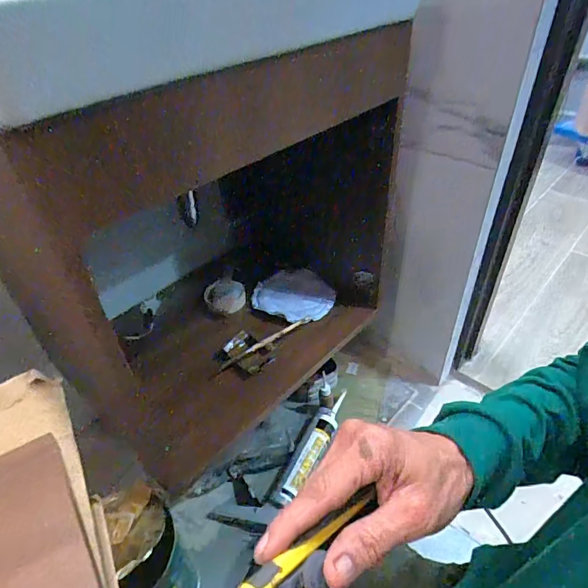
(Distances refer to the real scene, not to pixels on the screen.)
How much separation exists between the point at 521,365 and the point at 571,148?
1256mm

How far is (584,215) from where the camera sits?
176.6 cm

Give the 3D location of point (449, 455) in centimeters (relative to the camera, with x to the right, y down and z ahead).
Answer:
(9.9, 10.3, 27.6)

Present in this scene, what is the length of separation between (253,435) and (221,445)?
2.72 inches

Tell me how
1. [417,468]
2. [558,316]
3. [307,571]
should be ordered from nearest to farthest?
1. [307,571]
2. [417,468]
3. [558,316]

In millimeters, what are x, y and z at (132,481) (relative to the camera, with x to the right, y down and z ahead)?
(-325, 376, 865)

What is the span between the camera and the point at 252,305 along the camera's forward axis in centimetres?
93.6

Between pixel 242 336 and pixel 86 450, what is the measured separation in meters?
0.371

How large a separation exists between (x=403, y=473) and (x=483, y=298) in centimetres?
87.8

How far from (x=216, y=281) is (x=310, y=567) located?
77.3cm

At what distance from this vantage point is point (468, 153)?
0.825m

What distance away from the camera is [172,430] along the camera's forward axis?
880 millimetres

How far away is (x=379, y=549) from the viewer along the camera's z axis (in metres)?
0.232

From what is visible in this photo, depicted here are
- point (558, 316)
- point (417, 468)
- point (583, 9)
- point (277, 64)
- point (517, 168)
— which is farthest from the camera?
point (558, 316)

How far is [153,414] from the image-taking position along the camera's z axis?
0.862 metres

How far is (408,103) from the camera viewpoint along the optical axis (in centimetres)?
70.2

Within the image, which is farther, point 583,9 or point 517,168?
point 517,168

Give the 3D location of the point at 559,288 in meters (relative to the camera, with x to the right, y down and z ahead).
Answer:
(0.786, -0.016, 1.278)

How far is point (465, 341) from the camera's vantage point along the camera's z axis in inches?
42.63

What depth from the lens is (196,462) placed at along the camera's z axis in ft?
2.946

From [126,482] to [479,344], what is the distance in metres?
0.892

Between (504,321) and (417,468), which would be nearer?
(417,468)

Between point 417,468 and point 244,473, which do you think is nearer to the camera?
point 417,468
